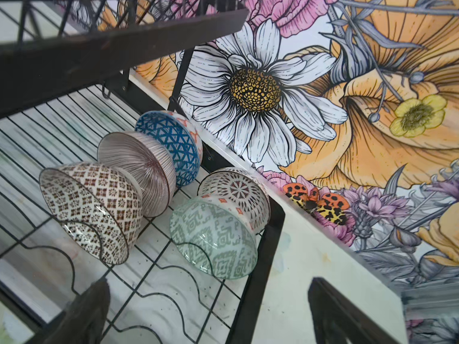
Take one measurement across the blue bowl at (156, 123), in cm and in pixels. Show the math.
Real span ≈ 10.7 cm
Edge pixels: (147, 112), (196, 175)
Span in pixels = √((196 - 147)² + (175 - 112)²) = 80 px
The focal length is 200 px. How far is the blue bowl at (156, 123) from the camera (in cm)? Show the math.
Distance = focal length × real span / span in pixels = 200 × 10.7 / 80 = 26.8 cm
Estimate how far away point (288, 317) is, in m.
0.32
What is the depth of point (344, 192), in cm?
42.2
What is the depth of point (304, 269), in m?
0.38
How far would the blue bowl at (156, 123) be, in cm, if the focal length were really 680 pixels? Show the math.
Distance = focal length × real span / span in pixels = 680 × 10.7 / 80 = 90.9 cm
